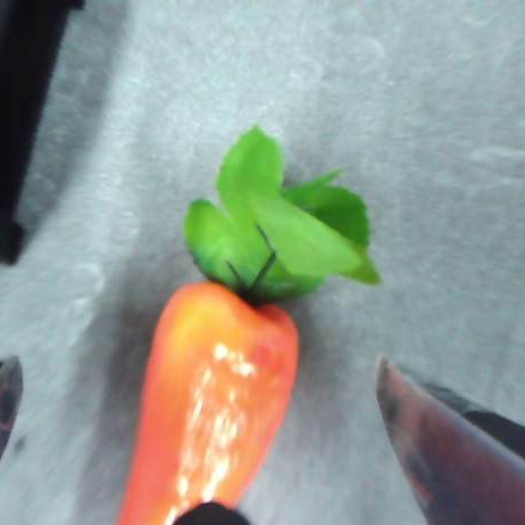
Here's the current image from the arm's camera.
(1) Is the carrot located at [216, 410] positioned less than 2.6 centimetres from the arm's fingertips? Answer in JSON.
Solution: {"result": true}
